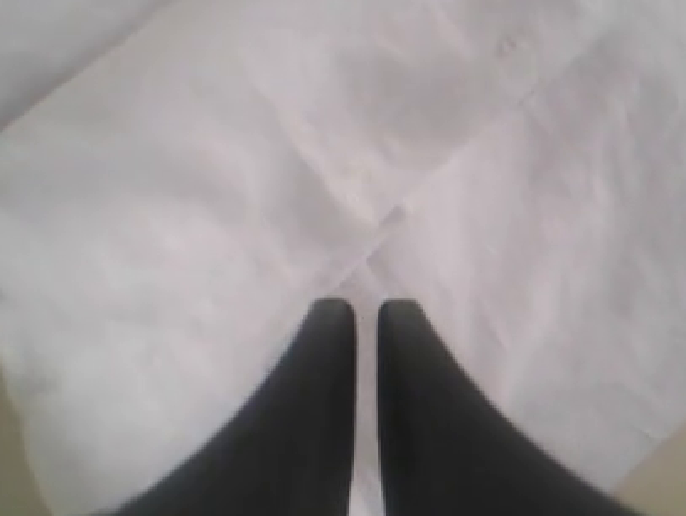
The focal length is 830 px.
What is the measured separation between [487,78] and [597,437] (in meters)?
0.13

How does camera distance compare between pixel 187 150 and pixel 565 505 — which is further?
pixel 187 150

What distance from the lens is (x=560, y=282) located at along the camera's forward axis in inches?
10.51

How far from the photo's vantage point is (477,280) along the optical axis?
25.7 centimetres

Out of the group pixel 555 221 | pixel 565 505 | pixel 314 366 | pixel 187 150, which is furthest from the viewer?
pixel 555 221

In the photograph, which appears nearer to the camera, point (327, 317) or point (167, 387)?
point (327, 317)

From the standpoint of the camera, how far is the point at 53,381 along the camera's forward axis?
0.737ft

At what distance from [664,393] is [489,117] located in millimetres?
121

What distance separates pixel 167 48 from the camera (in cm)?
21.3

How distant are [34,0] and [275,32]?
0.06 m

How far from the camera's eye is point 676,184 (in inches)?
10.76

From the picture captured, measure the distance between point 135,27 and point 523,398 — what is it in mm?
164

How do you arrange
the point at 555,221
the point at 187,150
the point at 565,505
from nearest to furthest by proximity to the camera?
the point at 565,505 → the point at 187,150 → the point at 555,221

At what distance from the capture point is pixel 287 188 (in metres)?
0.23

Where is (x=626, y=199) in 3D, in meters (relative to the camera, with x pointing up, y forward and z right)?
(0.019, 0.268, 0.093)

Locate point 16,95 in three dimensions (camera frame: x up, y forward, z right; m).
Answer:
(0.040, 0.206, -0.080)

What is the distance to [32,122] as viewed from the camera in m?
0.21

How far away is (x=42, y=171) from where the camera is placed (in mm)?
211

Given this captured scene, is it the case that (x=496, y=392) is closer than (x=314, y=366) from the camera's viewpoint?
No

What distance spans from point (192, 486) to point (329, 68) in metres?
0.16

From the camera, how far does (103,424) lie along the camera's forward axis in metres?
0.23

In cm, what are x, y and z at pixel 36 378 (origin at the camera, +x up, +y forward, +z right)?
(-3.1, 22.3, -8.0)

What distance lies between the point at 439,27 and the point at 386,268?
7.2 cm
